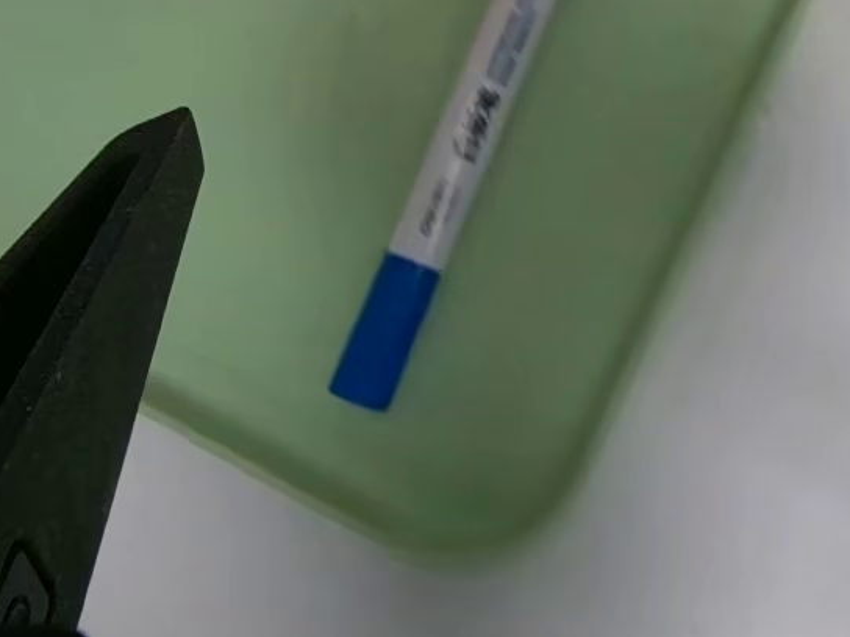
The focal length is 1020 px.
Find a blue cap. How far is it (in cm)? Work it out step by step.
Position in the image: (402, 288)
Opposite edges: (356, 403), (413, 262)
Apparent size = √((413 - 356)² + (403 - 262)²) = 152 px
True size ≈ 3.8 cm
Depth = focal length × true size / apparent size = 1020 × 3.8 / 152 = 25.5 cm
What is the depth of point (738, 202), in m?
0.262
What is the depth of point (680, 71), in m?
0.268
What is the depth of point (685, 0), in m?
0.271
